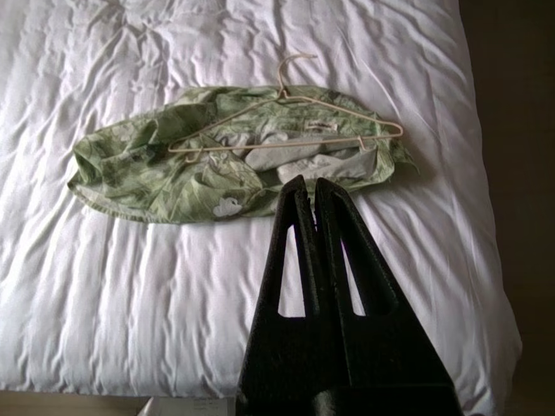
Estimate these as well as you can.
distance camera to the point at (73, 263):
71.9 cm
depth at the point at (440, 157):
67.3 cm
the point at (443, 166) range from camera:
66.8 cm
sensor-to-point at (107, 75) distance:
86.4 cm
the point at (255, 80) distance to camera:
78.8 cm
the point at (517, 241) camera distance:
119.6 cm
